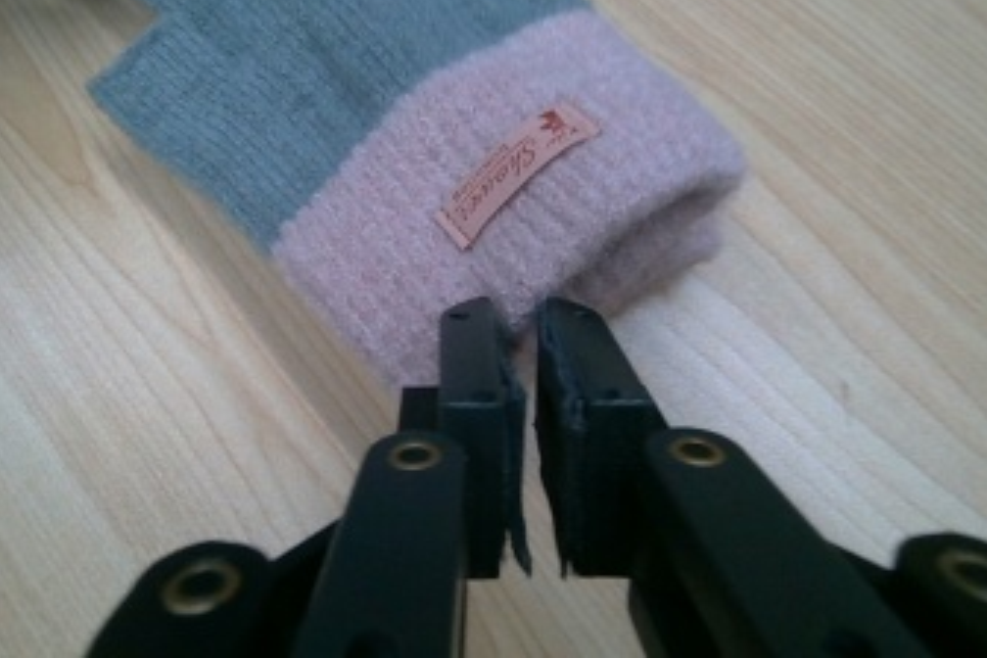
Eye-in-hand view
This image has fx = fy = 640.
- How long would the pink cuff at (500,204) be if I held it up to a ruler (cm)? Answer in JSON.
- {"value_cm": 6.7}
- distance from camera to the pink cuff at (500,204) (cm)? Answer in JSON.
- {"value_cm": 9.2}
